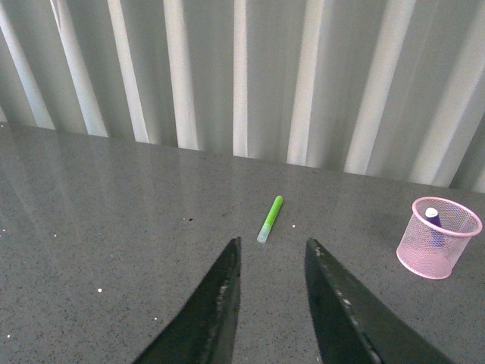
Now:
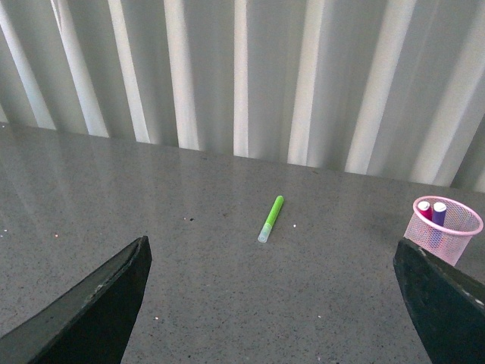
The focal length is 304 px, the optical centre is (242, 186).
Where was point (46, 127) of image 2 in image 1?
[45, 127]
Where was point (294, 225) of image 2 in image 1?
[293, 225]
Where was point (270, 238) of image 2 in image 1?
[269, 238]
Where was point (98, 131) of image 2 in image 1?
[97, 131]
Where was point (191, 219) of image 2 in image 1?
[190, 219]
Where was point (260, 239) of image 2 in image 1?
[259, 239]
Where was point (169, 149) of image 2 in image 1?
[168, 148]
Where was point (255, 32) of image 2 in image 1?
[254, 33]
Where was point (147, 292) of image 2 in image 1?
[146, 292]
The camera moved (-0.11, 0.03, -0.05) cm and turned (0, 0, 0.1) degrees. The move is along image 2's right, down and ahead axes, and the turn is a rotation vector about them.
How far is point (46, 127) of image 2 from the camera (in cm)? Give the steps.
In image 1: (45, 127)
Lens distortion: small
Without the rotation = (45, 127) rotated by (0, 0, -0.1) degrees = (45, 127)
Parallax in x = 45 - 46 = -1 px, too small to triangulate
Estimated depth: about 92.2 cm
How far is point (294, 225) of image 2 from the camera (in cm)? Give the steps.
In image 1: (293, 225)
Lens distortion: small
Without the rotation = (293, 225) rotated by (0, 0, -0.1) degrees = (293, 225)
Parallax in x = 293 - 294 = -1 px, too small to triangulate
Estimated depth: about 55.1 cm
